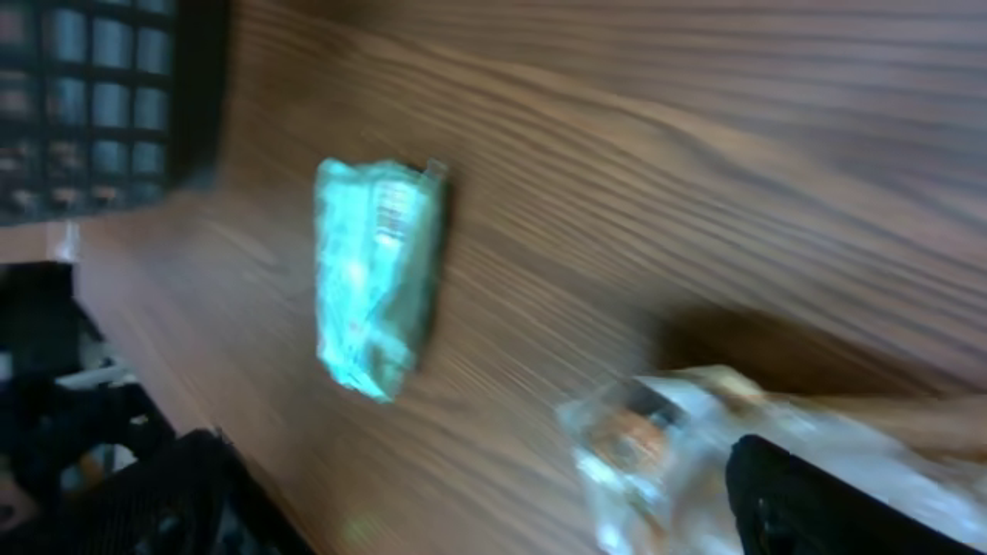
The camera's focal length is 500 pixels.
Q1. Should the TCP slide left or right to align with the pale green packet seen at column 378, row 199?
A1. Left.

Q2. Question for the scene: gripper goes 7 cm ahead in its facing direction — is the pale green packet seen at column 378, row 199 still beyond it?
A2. Yes

